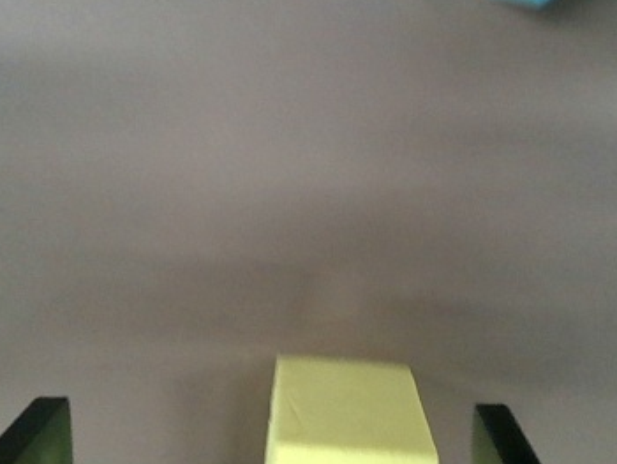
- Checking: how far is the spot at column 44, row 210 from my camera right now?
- approx. 0.27 metres
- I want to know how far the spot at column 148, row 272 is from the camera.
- approx. 0.28 metres
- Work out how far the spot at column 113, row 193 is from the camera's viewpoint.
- approx. 0.27 metres
